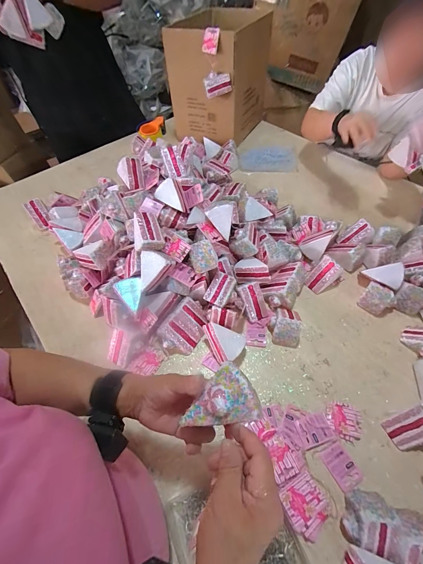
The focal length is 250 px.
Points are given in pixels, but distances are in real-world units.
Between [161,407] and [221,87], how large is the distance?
3.309 feet

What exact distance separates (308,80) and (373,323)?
2136 mm

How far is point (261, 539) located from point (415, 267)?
0.70m

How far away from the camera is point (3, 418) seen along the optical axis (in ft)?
0.76

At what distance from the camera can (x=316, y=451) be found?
0.46 meters

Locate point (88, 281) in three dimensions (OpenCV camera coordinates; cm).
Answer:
(-31.7, -0.1, 65.7)

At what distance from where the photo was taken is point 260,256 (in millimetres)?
649

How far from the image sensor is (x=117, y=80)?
111.8cm

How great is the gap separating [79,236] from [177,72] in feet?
2.75

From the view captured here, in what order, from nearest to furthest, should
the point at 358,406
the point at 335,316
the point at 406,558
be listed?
the point at 406,558 < the point at 358,406 < the point at 335,316

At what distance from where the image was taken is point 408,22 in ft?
2.37

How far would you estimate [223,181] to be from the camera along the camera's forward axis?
2.750ft

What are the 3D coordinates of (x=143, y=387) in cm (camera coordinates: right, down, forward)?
(-8.5, 13.2, 31.9)

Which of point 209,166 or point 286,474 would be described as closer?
point 286,474

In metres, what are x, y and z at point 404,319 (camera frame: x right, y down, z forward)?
(0.458, 0.088, 0.605)

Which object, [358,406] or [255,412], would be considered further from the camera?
[358,406]

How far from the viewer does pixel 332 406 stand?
496 millimetres

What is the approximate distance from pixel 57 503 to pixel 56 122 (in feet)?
5.31

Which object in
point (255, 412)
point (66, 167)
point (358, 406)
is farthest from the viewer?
point (66, 167)

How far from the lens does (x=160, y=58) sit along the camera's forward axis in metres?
2.05

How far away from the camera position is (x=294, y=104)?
2.10 metres

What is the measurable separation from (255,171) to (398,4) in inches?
22.02

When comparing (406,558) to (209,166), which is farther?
(209,166)
